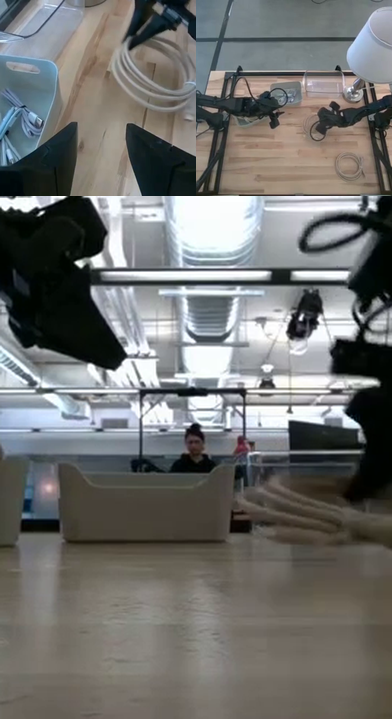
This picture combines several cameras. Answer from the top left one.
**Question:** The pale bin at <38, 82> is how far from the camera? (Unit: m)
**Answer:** 0.287 meters from the camera.

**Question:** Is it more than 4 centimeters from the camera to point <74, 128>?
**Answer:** yep

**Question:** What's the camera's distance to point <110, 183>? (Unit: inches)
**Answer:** It's 9.4 inches away.

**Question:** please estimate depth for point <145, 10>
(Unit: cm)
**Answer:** About 26.9 centimeters.

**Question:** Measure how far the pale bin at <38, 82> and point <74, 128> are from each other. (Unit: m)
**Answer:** Around 0.214 meters, point to point.

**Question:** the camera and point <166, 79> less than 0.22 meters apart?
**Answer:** nope

